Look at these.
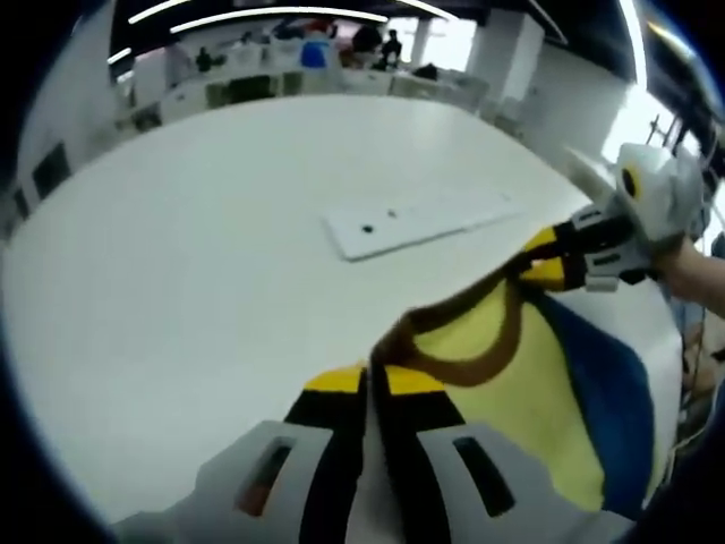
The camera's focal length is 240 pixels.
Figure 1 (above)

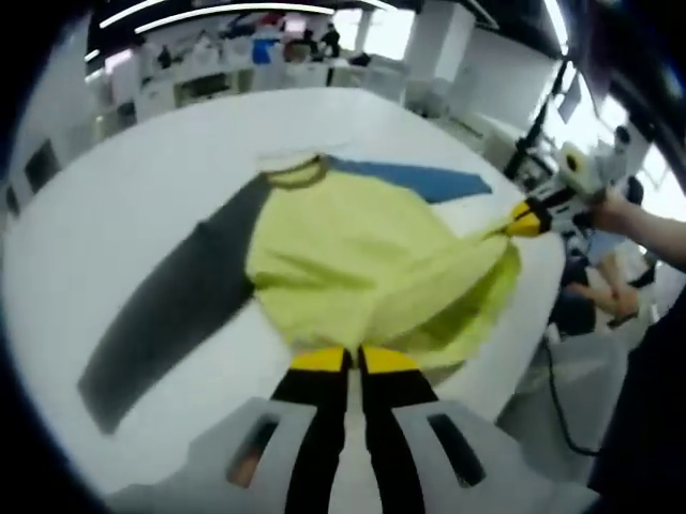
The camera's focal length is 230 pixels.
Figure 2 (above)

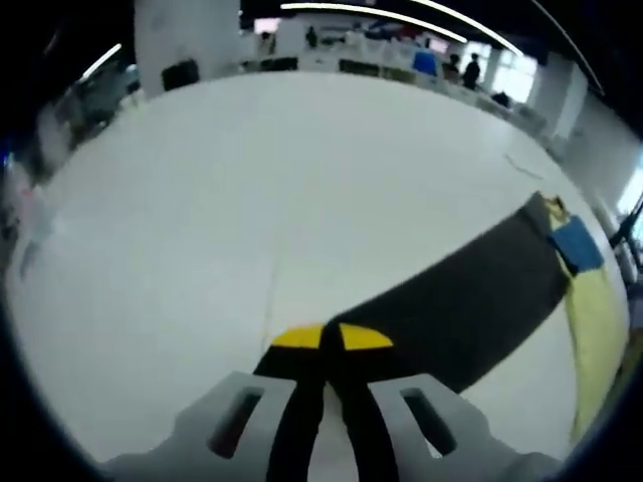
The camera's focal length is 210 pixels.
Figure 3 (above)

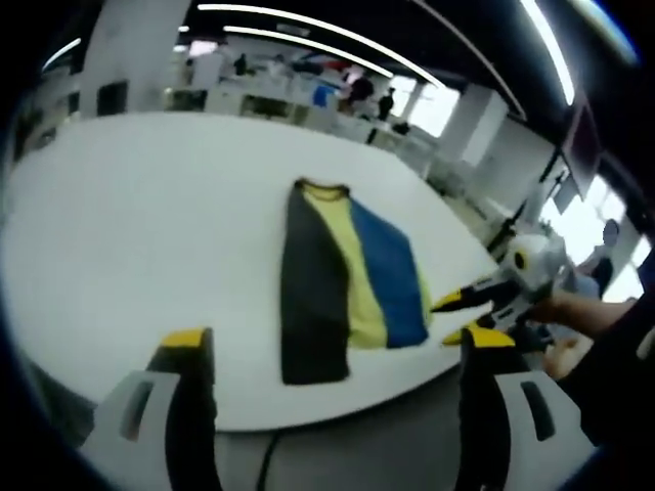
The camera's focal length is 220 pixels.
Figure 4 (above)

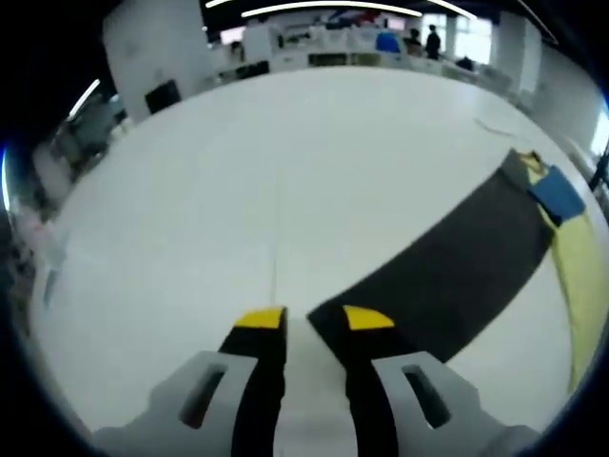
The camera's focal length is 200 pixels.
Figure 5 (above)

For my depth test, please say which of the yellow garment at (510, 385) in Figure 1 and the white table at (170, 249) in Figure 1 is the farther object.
the white table

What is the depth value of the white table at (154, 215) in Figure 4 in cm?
~30.3 cm

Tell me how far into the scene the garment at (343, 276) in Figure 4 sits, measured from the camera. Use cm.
~35.3 cm

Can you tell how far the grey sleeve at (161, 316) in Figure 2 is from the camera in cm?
~18.6 cm

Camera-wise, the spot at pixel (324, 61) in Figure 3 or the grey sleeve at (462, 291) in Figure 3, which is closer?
the grey sleeve at (462, 291) in Figure 3

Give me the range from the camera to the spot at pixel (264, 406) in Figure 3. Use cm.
~4.5 cm

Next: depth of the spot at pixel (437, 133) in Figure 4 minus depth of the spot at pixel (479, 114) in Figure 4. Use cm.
~130.7 cm

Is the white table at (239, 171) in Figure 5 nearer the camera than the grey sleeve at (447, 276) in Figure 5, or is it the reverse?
the grey sleeve

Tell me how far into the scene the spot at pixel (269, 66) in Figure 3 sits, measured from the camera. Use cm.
~203.3 cm

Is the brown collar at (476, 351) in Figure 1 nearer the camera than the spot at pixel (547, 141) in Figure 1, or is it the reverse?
the brown collar at (476, 351) in Figure 1

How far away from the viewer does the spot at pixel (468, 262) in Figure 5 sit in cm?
~13.1 cm

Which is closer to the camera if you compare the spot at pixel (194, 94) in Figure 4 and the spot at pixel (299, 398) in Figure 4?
the spot at pixel (299, 398) in Figure 4

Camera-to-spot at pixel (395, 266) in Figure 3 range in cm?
~14.9 cm

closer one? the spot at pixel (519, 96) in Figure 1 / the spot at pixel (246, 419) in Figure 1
the spot at pixel (246, 419) in Figure 1

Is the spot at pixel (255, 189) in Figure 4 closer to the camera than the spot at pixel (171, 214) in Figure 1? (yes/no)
no

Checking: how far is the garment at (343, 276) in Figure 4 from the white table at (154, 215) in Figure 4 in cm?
~37.4 cm

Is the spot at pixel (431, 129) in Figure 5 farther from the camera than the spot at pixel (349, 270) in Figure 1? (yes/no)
yes

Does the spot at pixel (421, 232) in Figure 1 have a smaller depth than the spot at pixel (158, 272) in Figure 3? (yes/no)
no

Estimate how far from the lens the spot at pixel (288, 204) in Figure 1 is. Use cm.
~21.5 cm

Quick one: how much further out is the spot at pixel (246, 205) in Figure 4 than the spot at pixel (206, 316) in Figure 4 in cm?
~19.4 cm

